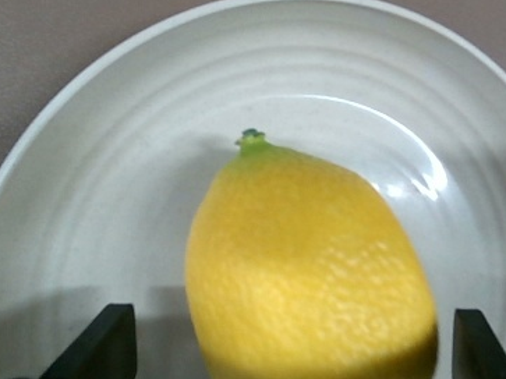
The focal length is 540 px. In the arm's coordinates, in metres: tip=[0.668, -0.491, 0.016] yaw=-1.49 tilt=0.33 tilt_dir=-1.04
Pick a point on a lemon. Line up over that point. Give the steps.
Lemon: at (311, 284)
Where the gripper would land: (295, 334)
Gap right in the image ≈ -0.006 m (measured parallel to the ground, though from here the point appears right of the landing spot)
Gap up in the image ≈ 0.026 m
Image right, in the arm's axes = (cos(yaw), sin(yaw)) = (cos(-1.49), sin(-1.49)) = (0.081, -0.997)
Image up, in the arm's axes = (-sin(yaw), cos(yaw)) = (0.997, 0.081)
Move = gap right × image right + gap up × image up = -0.006 × (0.081, -0.997) + 0.026 × (0.997, 0.081) = (0.025, 0.008) m
Goal = tip + move = (0.668, -0.491) + (0.025, 0.008) = (0.693, -0.483) m
Distance to move = √(0.025² + 0.008²) = 0.026 m
Lined up to begin with (within 0.02 m)? 0.026 ≥ 0.02, so no
